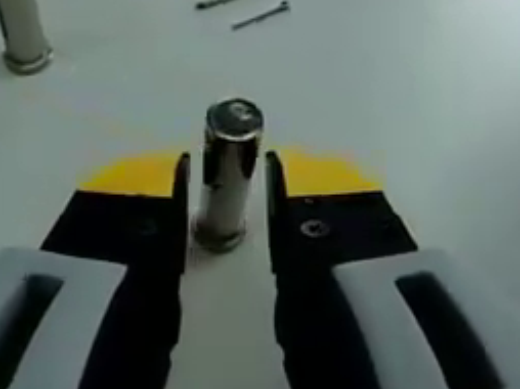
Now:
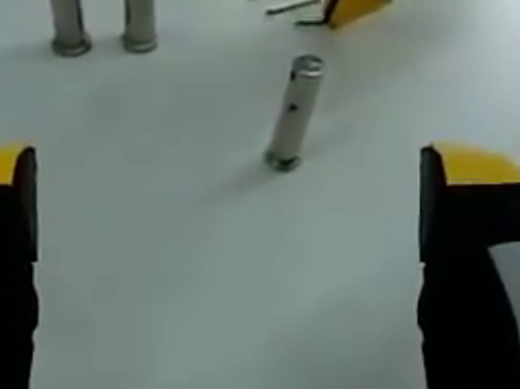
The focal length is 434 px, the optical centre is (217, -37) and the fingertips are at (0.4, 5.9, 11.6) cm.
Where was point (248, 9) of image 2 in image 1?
[174, 2]
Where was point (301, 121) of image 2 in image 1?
[238, 191]
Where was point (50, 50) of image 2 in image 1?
out of view
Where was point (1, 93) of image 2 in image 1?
out of view
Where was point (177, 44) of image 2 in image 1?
[76, 56]
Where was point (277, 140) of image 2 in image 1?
[209, 211]
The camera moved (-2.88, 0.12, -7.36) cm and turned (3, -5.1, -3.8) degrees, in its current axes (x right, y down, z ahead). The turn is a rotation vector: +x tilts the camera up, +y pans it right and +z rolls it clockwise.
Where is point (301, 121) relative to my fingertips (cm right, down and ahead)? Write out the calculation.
Match in image 1: (238, 191)
Lens distortion: large, but it has little effect on this depth
Corrected for the turn = (238, 191) rotated by (-3, 5.1, 3.8) degrees = (262, 225)
Disparity in y = 225 - 121 = 104 px
Pixels from centre = 225 - (-37) = 262 px
Depth = (focal length · move down - pixels from centre · move ahead) / disparity = (434 · 0.12 - 262 · (-7.36)) / 104 = (52.08 - (-1928.32)) / 104 = 1980.4 / 104 = 19.0 cm
Right of the camera ≈ 3.9 cm
Down from the camera ≈ 7.4 cm
Offset = (right, down, depth) - fingertips = (3.9, 7.4, 19.0) - (0.4, 5.9, 11.6) = (3.5, 1.5, 7.4) cm
Between the fingers? no
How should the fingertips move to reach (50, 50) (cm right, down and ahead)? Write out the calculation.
Match in image 1: out of view, so can't triangulate
Depth by eye ≈ 25.8 cm
Right of the camera ≈ -10.6 cm
Down from the camera ≈ 5.5 cm
Offset = (right, down, depth) - fingertips = (-10.6, 5.5, 25.8) - (0.4, 5.9, 11.6) = (-11.0, -0.4, 14.2) cm
Between the fingers? no
